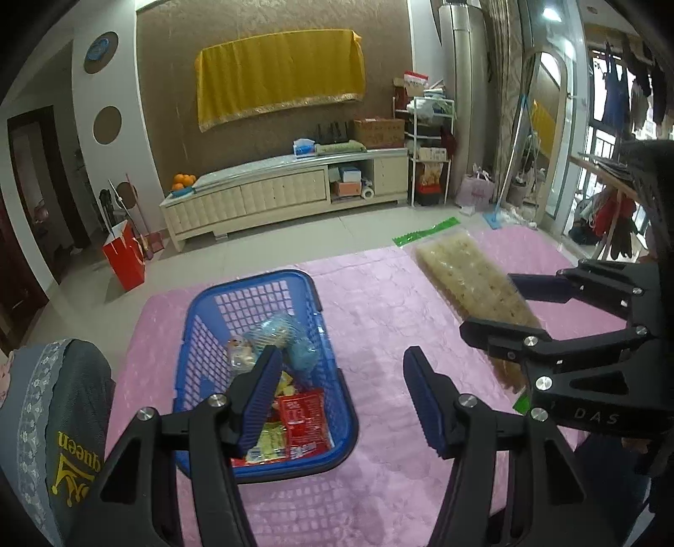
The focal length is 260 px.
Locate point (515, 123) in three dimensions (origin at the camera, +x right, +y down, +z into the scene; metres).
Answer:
(1.320, -1.200, 1.336)

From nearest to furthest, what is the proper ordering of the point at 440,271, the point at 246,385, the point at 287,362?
the point at 246,385
the point at 440,271
the point at 287,362

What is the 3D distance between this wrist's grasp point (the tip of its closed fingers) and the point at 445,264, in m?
0.08

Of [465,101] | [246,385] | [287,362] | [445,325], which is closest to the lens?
[246,385]

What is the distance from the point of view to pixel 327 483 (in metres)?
0.24

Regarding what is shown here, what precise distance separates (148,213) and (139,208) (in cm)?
9.3

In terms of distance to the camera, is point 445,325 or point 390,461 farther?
point 445,325

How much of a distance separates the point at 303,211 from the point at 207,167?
837 mm

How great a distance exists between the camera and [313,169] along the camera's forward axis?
1489 millimetres

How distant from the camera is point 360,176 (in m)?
1.61

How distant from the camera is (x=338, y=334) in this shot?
0.42m

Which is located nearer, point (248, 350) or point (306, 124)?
point (248, 350)

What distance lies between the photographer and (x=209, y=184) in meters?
1.36

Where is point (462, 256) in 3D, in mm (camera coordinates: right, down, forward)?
(79, -17, 154)

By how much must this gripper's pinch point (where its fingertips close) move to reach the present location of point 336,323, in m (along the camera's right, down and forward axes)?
(-0.007, 0.036, 0.310)

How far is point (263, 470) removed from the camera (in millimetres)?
156

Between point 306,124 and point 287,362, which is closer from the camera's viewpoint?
point 287,362

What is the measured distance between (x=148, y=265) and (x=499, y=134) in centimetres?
277.9

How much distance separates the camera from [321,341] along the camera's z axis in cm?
26.2

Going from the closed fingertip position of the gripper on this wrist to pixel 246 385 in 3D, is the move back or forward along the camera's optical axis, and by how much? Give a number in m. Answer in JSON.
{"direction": "back", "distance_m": 0.044}

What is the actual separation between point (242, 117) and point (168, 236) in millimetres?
1105

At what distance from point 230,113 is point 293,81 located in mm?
466

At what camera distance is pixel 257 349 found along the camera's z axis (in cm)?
32.2

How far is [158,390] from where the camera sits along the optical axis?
332mm

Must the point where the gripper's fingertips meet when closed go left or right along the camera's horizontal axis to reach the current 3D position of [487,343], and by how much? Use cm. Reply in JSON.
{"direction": "right", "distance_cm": 7.7}

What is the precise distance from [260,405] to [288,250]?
1391mm

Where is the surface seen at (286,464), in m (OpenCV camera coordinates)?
(-0.043, 0.141, 0.160)
